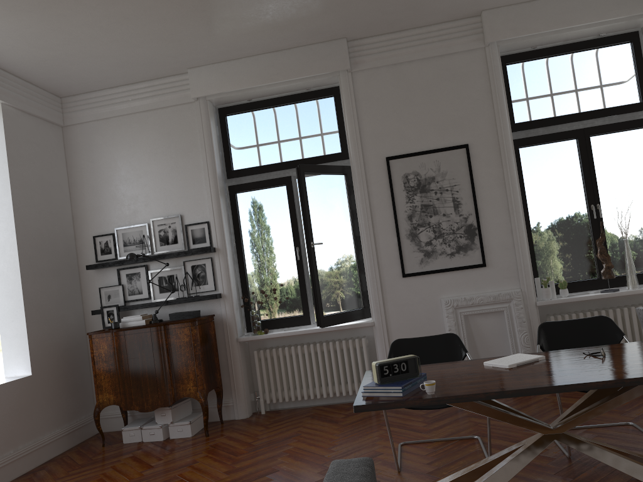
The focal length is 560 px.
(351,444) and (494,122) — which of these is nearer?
(351,444)

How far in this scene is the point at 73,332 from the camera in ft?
20.8

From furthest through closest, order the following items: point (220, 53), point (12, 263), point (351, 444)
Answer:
point (220, 53) > point (12, 263) > point (351, 444)

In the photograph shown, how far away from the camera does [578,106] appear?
6.07 meters

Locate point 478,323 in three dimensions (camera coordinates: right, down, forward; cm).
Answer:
(166, 75, 590)

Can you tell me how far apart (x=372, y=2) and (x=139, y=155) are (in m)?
3.13

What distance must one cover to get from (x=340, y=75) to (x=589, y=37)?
8.96 ft

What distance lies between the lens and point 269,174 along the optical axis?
655 cm

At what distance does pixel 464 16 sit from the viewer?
5.91m

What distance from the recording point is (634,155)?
5965mm

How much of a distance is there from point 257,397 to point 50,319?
241 centimetres

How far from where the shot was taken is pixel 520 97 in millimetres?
6156

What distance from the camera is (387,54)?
6047mm

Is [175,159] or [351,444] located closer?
[351,444]

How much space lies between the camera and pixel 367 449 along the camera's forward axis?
4602 mm

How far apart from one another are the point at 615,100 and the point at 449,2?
213cm

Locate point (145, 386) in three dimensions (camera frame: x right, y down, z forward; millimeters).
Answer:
(-1799, 1365, 5706)

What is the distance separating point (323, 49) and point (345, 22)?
461 millimetres

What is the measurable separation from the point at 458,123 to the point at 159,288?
12.5 ft

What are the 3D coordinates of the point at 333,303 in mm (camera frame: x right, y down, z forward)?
(125, 543, 6009)

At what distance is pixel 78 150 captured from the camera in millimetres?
6628

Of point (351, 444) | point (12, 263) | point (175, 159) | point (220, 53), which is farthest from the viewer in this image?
point (175, 159)
